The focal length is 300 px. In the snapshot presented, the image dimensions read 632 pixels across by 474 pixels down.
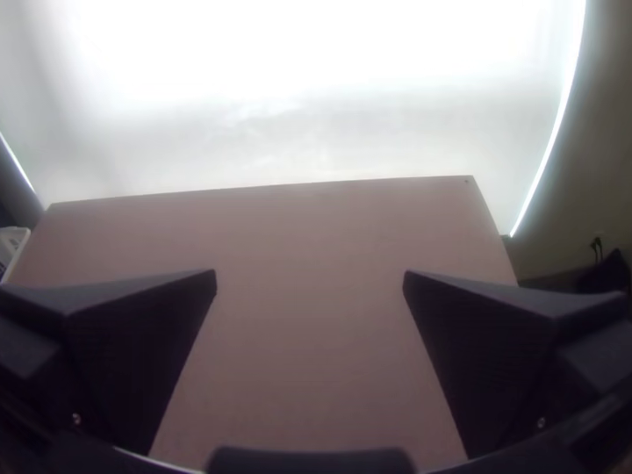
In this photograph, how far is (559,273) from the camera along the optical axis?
1087 millimetres

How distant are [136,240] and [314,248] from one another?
1.251ft

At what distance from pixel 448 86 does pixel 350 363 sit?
56.3 cm

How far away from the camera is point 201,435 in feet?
1.040

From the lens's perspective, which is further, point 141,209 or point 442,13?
point 141,209

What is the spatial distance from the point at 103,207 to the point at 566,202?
1.410m

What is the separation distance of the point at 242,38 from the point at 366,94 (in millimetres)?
283

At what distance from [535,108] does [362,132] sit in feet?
1.485

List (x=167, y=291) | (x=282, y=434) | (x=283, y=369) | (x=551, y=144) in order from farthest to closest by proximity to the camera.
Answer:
(x=551, y=144), (x=283, y=369), (x=282, y=434), (x=167, y=291)

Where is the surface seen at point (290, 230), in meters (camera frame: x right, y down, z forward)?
(-0.044, -0.011, 0.529)

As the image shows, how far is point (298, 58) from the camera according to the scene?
52.1 cm

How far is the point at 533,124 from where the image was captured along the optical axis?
574 mm

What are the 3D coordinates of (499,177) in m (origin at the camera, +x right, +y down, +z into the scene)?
(0.507, -0.150, 0.712)

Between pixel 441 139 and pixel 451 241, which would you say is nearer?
pixel 451 241

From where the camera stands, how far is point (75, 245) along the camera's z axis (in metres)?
0.572

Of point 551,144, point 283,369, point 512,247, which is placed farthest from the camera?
point 512,247

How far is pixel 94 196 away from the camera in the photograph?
0.850 metres

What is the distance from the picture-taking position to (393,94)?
1.864ft

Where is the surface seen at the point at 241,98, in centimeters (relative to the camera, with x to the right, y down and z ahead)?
(-16.2, -29.7, 59.2)

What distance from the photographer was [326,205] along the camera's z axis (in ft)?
1.823

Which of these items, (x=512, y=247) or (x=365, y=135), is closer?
(x=365, y=135)

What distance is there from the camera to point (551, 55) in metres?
0.432

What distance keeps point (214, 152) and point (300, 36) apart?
35.9cm
